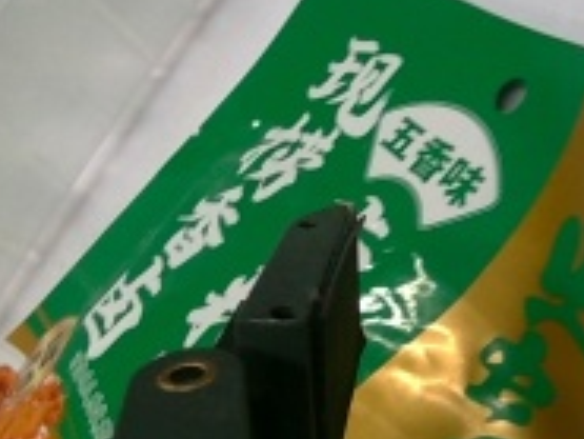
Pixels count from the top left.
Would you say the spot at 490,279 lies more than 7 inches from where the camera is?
No
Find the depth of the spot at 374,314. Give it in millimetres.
110 millimetres, roughly.
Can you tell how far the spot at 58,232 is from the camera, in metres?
The spot at 58,232 sits about 0.23 metres away.
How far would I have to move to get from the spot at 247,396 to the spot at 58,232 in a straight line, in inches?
Best guess: 7 inches.
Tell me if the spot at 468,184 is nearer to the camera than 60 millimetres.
No
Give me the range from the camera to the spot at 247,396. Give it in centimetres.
Estimated at 7 centimetres.
